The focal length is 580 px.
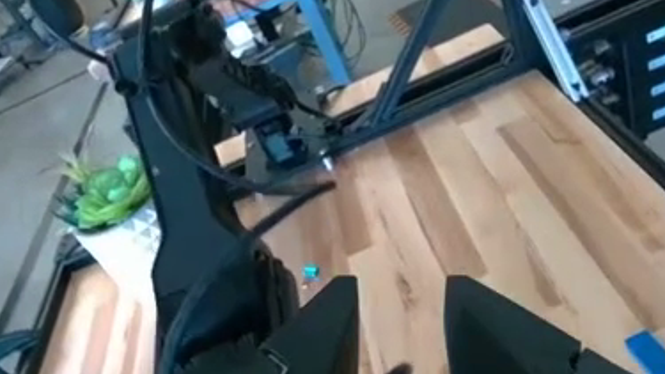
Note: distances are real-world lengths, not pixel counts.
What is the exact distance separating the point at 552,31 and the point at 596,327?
0.397 meters

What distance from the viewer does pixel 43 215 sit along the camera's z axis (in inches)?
127.31

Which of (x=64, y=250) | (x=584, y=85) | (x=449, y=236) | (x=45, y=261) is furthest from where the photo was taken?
(x=45, y=261)

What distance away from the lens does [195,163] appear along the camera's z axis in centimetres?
37.5

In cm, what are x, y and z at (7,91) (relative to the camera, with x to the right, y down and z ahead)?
(-298.7, -88.0, 543.4)

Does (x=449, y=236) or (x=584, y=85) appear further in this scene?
(x=584, y=85)

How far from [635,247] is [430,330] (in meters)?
0.198

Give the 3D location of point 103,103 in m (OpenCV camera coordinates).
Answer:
(-1.636, -0.596, 4.211)

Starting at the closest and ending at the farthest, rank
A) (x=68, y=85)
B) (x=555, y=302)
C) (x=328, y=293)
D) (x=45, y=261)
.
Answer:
1. (x=328, y=293)
2. (x=555, y=302)
3. (x=45, y=261)
4. (x=68, y=85)

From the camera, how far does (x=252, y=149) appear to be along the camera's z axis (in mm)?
868

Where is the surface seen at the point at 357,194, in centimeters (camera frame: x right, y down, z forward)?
(3.2, 0.9, 72.7)

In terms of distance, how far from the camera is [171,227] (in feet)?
1.172

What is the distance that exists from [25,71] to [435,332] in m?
6.183

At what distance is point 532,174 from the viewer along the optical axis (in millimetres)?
621

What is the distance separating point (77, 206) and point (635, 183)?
1.953 feet

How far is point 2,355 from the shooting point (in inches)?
28.41

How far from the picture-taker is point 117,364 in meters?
0.666

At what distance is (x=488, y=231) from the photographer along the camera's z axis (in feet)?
1.919

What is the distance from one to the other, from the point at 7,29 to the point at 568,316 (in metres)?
6.531

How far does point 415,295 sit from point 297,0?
55.94 inches

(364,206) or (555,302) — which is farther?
(364,206)

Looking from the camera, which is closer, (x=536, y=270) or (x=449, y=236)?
(x=536, y=270)

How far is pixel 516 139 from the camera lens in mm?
678
